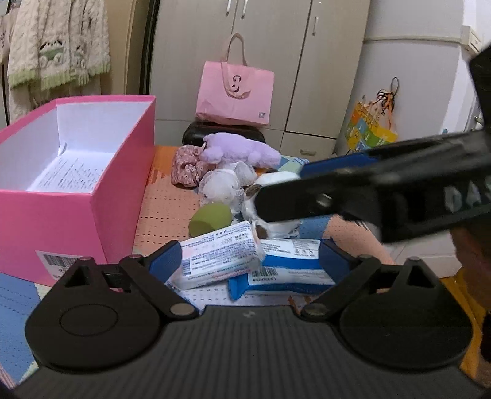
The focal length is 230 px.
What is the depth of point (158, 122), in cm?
101.5
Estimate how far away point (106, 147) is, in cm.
34.8
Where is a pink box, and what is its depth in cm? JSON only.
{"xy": [75, 161], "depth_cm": 31.3}
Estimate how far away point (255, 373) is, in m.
0.037
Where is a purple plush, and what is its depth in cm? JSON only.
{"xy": [224, 149], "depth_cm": 28.0}
